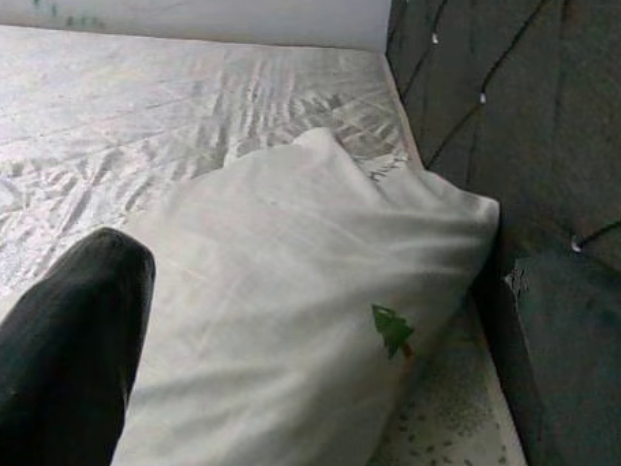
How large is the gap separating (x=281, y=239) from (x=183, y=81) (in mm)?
775

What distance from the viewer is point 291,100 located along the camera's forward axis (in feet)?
3.590

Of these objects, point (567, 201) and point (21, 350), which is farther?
point (567, 201)

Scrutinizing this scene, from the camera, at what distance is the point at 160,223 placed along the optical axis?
19.91 inches

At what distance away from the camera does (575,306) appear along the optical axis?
84 mm

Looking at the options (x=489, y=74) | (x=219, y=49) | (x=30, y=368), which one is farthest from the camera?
(x=219, y=49)

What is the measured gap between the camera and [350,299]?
0.438 m

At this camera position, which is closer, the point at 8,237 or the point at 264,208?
the point at 264,208

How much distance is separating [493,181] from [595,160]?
8.05 inches

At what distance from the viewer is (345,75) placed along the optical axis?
119.8 cm

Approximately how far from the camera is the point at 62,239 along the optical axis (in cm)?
71.2

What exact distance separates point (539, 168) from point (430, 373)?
0.762 ft

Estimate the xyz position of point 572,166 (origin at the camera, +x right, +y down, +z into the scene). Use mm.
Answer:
(221, -56, 478)

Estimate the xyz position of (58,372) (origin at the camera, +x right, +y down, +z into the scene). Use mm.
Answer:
(-29, 16, 63)

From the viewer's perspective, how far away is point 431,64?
91.3 centimetres

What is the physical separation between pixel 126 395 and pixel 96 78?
3.841ft

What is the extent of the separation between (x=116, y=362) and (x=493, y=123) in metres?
0.641

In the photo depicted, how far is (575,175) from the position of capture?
0.472 metres

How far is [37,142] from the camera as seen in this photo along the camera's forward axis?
0.904 m

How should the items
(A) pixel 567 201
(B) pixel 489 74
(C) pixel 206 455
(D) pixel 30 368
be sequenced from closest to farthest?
(D) pixel 30 368 → (C) pixel 206 455 → (A) pixel 567 201 → (B) pixel 489 74

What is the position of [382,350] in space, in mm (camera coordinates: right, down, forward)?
(56, 92, 435)

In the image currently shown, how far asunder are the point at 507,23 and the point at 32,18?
1205 mm

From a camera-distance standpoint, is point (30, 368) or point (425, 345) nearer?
point (30, 368)
